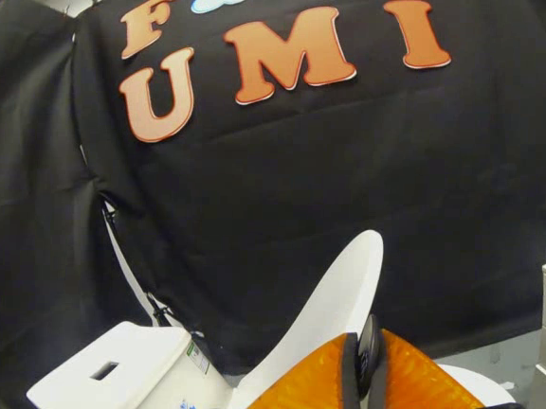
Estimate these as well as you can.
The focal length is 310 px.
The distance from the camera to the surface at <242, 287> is one hundred thirteen centimetres.
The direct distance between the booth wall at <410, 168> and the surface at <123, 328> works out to ninety-two centimetres.
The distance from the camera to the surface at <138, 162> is one hundred twelve centimetres.
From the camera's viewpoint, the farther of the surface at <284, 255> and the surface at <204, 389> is the surface at <284, 255>.
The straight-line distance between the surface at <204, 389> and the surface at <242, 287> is sixty-five centimetres.
